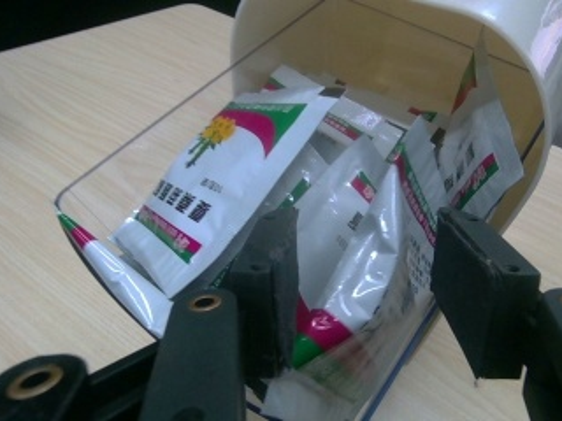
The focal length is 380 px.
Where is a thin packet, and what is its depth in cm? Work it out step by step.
Position in the image: (222, 176)
Edges: (146, 268), (295, 89)
Apparent size = √((295 - 146)² + (268 - 89)²) = 233 px
Physical size ≈ 7.9 cm
Distance from the camera = focal length × physical size / apparent size = 380 × 7.9 / 233 = 12.9 cm
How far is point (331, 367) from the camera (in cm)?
9.3
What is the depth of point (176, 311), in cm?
6.3
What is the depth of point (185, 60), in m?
0.488
